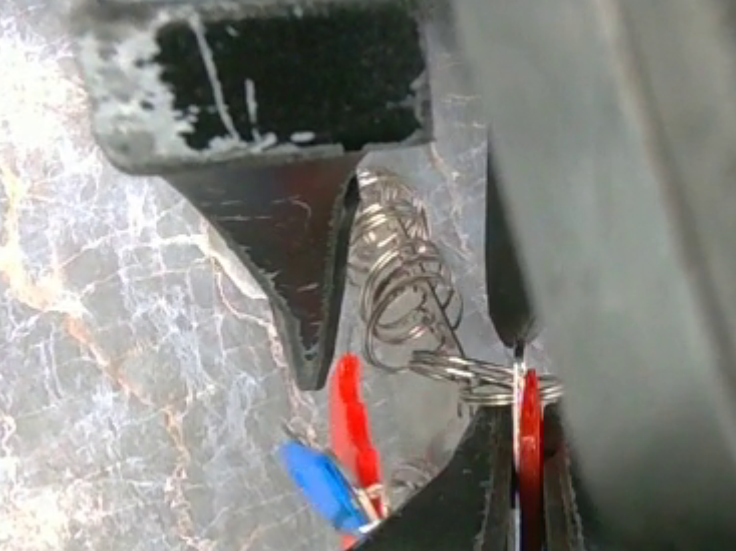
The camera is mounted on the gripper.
Estimate depth: pixel (69, 159).
a: 3 in
b: 1 in
c: 6 in
d: 13 in
Answer:
d: 13 in
What's the distance between pixel (614, 533) and pixel (418, 159)?
a: 11 in
b: 17 in
c: 8 in
Answer:
a: 11 in
If you measured straight from pixel (400, 157) to pixel (69, 159) with a ruler, what would you get? A rough figure will do.
Answer:
5 in
Which one is closer up, pixel (215, 333) or pixel (614, 533)?
a: pixel (614, 533)
b: pixel (215, 333)
Answer:
a: pixel (614, 533)
